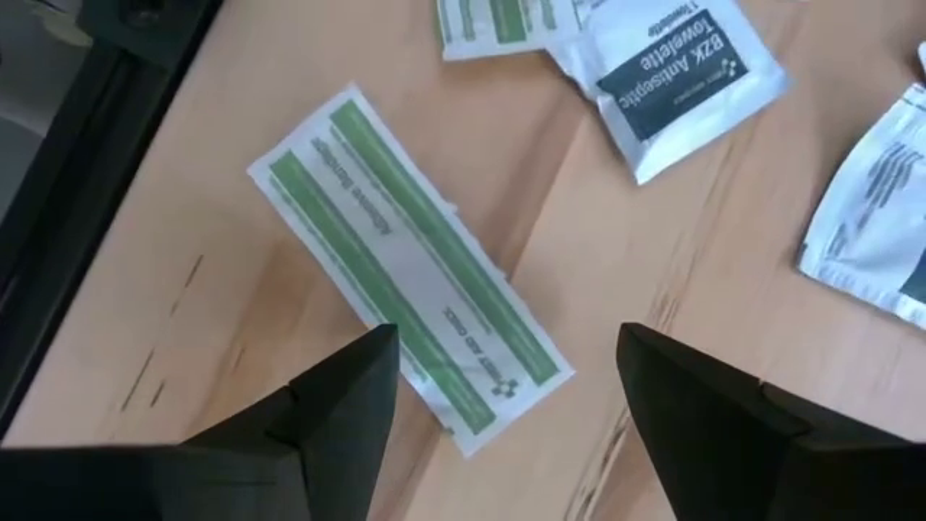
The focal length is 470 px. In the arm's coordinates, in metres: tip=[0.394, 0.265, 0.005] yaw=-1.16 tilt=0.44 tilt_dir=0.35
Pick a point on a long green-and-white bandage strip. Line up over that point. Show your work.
Long green-and-white bandage strip: at (408, 303)
Spot straight below the gripper: (511, 335)
Gap right in the picture ≈ -0.025 m
Gap up in the picture ≈ 0.008 m
Picture right, in the arm's axes = (cos(yaw), sin(yaw)) = (cos(-1.16), sin(-1.16)) = (0.399, -0.917)
Picture up, in the arm's axes = (-sin(yaw), cos(yaw)) = (0.917, 0.399)
Move = gap right · picture right + gap up · picture up = -0.025 · (0.399, -0.917) + 0.008 · (0.917, 0.399) = (-0.003, 0.026) m
Target = tip + move = (0.394, 0.265) + (-0.003, 0.026) = (0.391, 0.291) m
Length of the move = √((-0.003)² + 0.026²) = 0.026 m
Already lined up (within 0.02 m)? 0.026 ≥ 0.02, so no
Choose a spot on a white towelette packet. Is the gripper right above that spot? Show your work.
White towelette packet: at (687, 73)
Spot straight below the gripper: (511, 335)
Gap right in the picture ≈ 0.046 m
Gap up in the picture ≈ 0.067 m
Picture right, in the arm's axes = (cos(yaw), sin(yaw)) = (cos(-1.16), sin(-1.16)) = (0.399, -0.917)
Picture up, in the arm's axes = (-sin(yaw), cos(yaw)) = (0.917, 0.399)
Move = gap right · picture right + gap up · picture up = 0.046 · (0.399, -0.917) + 0.067 · (0.917, 0.399) = (0.080, -0.015) m
Target = tip + move = (0.394, 0.265) + (0.080, -0.015) = (0.474, 0.250) m
Length of the move = √(0.080² + (-0.015)²) = 0.081 m
Lined up (within 0.02 m)? 0.081 ≥ 0.02, so no
